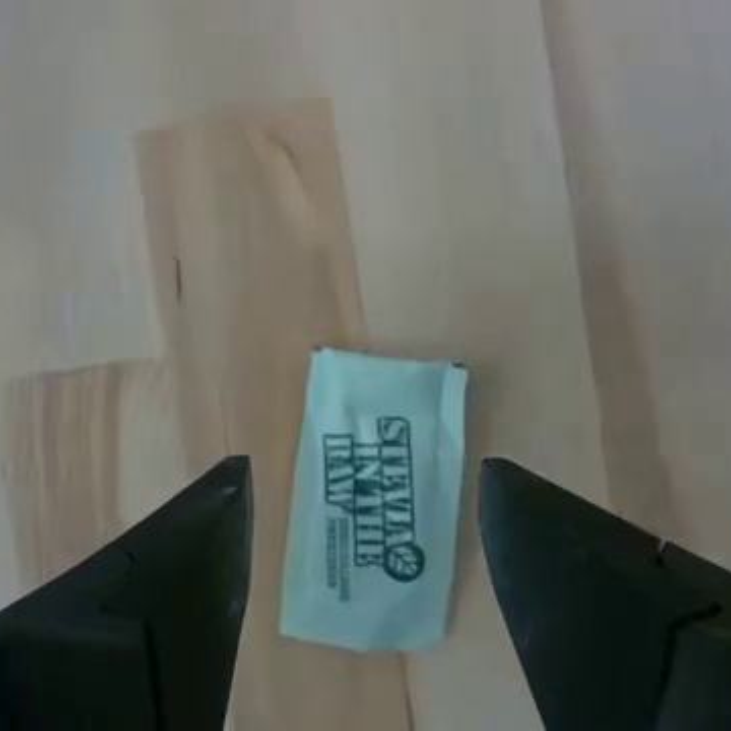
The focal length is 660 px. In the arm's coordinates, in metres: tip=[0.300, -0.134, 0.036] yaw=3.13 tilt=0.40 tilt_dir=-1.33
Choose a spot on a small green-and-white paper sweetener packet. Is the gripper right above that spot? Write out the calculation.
Small green-and-white paper sweetener packet: pixel (380, 445)
Going straight down, the gripper lands at: (371, 468)
Offset right in the picture ≈ 0.002 m
Offset up in the picture ≈ 0.004 m
Picture right, in the arm's axes = (cos(yaw), sin(yaw)) = (cos(3.13), sin(3.13)) = (-1.000, 0.012)
Picture up, in the arm's axes = (-sin(yaw), cos(yaw)) = (-0.012, -1.000)
Move = offset right · picture right + offset up · picture up = 0.002 · (-1.000, 0.012) + 0.004 · (-0.012, -1.000) = (-0.002, -0.004) m
Goal = tip + move = (0.300, -0.134) + (-0.002, -0.004) = (0.298, -0.138) m
Length of the move = √((-0.002)² + (-0.004)²) = 0.004 m
Lined up (within 0.02 m)? 0.004 < 0.02, so yes
